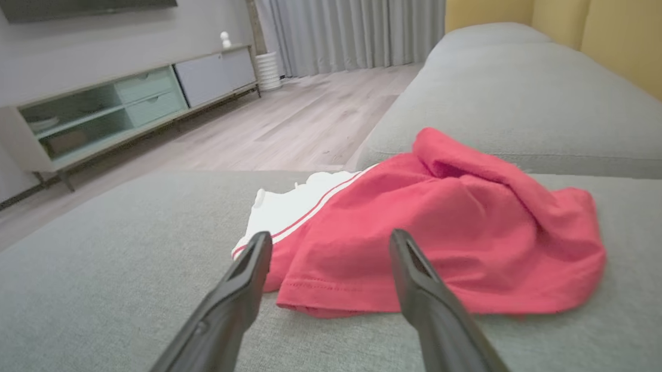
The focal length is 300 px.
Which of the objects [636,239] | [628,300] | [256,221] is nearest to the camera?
[628,300]

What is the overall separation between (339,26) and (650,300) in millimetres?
3762

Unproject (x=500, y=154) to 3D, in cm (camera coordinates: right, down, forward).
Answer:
(27.5, -4.9, 48.4)

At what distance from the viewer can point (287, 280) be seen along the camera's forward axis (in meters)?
0.192

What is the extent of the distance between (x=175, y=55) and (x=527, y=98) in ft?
8.929

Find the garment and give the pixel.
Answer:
(422,234)

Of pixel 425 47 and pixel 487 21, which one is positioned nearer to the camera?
pixel 487 21

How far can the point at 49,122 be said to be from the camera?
1598mm

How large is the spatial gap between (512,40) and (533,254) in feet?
5.032

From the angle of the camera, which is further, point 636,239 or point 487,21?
point 487,21

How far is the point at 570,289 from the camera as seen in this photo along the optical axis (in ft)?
0.554

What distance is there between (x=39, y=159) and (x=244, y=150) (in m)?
1.068

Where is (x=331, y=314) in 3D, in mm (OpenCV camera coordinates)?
(1, 87, 191)

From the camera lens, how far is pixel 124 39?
2151 mm

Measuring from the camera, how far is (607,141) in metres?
0.448

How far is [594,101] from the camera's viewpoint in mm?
552

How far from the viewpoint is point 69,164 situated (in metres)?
1.563

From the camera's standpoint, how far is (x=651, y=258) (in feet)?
0.643
